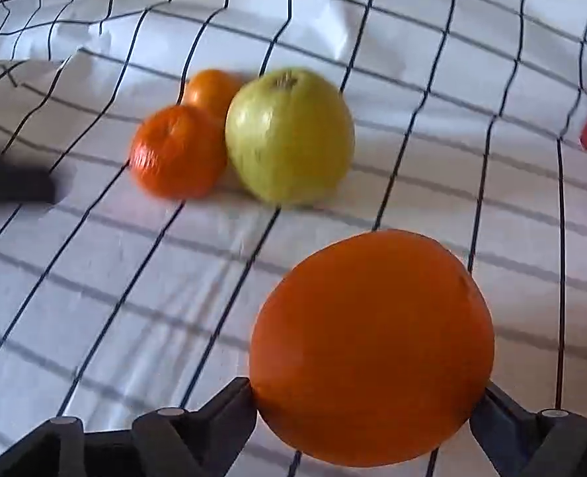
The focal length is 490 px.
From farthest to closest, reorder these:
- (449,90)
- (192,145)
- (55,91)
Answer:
(55,91)
(449,90)
(192,145)

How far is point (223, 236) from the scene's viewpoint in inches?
8.99

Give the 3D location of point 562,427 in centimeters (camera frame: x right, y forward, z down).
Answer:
(4.9, 7.7, 3.5)

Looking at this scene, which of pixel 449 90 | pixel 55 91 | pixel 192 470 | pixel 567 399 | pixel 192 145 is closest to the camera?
pixel 192 470

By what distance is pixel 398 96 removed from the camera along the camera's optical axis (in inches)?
10.75

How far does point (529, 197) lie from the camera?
0.803 feet

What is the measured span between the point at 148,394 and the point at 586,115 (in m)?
0.290

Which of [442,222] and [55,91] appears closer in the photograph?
[442,222]

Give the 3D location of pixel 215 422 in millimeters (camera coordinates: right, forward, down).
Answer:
(-18, 100, 39)

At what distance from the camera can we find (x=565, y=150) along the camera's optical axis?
0.272m

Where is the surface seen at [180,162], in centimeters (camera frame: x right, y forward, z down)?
(-5.2, 21.7, -3.4)

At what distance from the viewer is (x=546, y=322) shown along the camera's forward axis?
7.65 inches

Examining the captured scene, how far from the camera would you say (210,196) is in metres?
0.245

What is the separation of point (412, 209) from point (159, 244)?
0.405ft

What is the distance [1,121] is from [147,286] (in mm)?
177

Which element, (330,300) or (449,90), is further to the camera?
(449,90)

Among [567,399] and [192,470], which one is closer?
[192,470]

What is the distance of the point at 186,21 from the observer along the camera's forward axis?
28.3 centimetres

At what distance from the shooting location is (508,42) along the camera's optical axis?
25.9cm

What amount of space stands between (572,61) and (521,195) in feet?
0.350

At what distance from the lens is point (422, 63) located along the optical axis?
265 mm

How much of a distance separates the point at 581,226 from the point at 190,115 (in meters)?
0.208

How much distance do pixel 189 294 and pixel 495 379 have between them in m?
0.132
